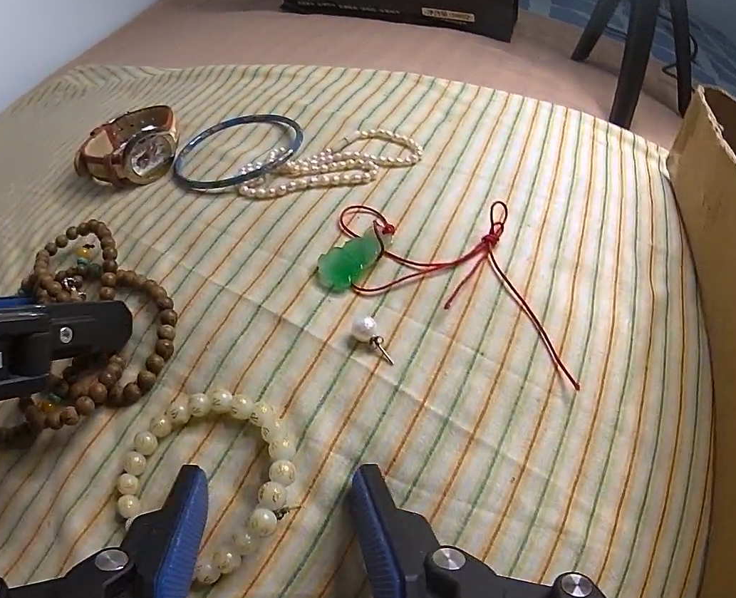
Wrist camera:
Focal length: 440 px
- Do you have the striped cloth in sight? Format: JSON
- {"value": true}
